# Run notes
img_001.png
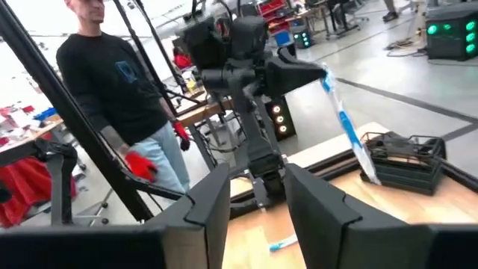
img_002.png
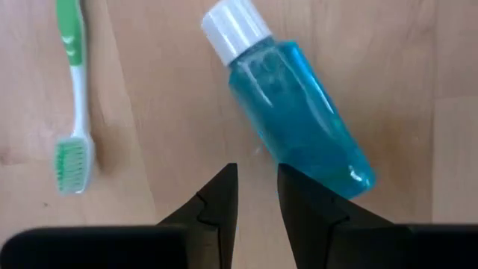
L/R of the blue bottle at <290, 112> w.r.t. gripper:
right
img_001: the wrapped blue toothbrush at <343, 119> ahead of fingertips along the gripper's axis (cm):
21.8
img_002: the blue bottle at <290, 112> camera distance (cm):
9.6
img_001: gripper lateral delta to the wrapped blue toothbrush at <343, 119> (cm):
right 13.2
